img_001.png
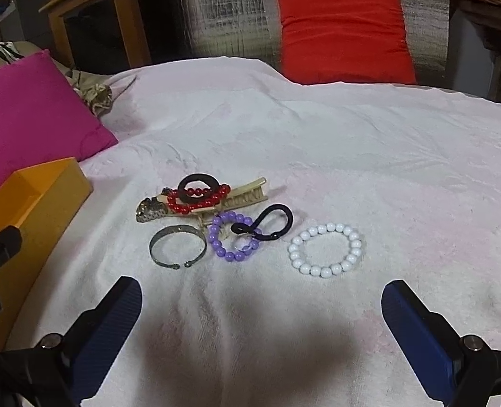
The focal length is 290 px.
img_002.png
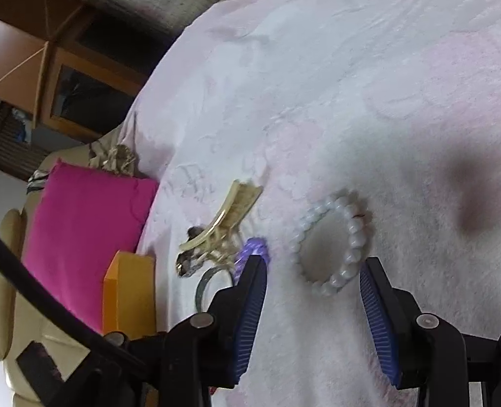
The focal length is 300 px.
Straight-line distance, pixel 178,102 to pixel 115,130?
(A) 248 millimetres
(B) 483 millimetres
B
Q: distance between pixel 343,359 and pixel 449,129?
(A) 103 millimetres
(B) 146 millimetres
B
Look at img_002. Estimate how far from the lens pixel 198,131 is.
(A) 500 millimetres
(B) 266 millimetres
A
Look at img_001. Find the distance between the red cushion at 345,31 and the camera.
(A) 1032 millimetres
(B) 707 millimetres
B
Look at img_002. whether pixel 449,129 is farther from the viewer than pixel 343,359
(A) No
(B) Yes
A
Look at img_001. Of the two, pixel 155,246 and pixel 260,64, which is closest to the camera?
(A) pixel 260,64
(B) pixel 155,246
B
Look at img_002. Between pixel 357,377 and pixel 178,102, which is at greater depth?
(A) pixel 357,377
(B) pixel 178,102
B
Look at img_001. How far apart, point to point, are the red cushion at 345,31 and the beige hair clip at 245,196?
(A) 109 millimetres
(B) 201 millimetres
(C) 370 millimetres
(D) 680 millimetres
D
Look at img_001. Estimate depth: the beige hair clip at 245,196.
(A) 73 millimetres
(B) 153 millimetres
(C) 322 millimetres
C
